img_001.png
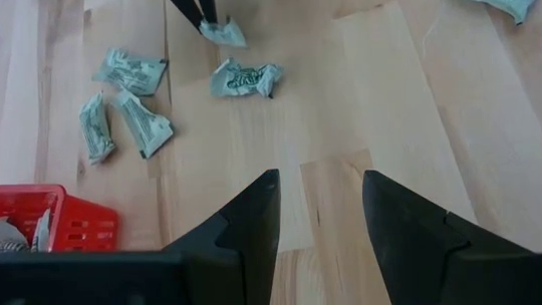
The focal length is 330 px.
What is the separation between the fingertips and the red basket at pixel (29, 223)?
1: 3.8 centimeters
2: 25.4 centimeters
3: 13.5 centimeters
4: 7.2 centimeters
2
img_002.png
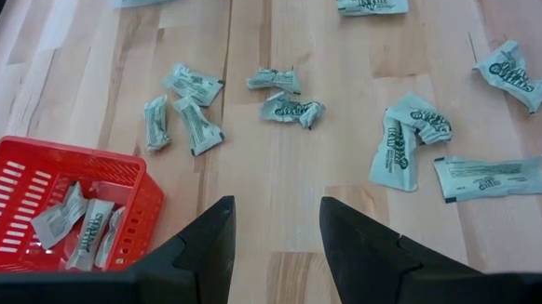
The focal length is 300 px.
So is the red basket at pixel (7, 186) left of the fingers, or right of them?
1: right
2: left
2
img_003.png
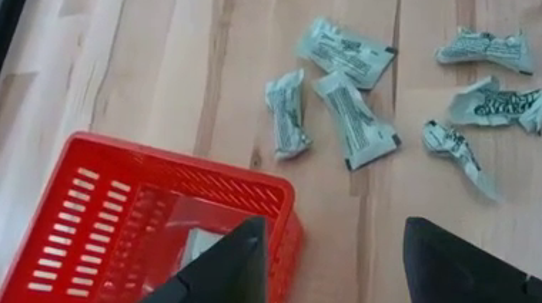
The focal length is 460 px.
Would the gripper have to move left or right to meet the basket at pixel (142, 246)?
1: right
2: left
2
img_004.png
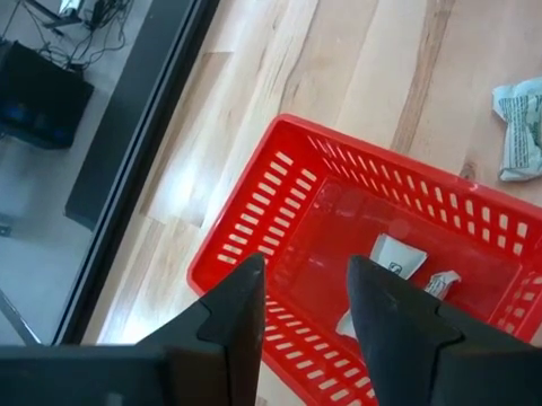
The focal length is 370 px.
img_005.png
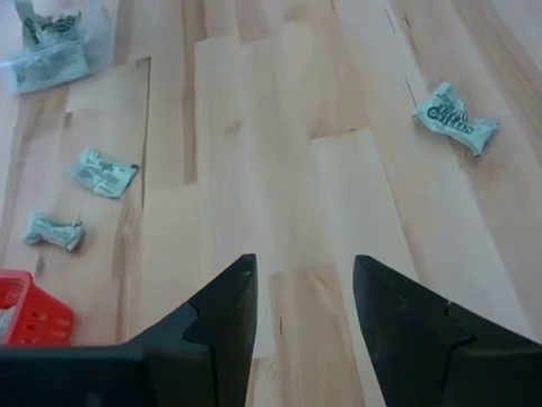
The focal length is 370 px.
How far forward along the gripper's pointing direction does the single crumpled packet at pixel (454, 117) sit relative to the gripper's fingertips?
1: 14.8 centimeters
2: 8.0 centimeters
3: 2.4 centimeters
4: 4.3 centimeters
1
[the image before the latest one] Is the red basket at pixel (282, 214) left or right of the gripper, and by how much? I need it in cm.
0.5 centimeters left
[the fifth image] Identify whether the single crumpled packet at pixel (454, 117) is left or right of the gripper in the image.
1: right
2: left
1
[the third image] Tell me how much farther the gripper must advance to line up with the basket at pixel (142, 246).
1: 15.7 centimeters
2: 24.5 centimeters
1
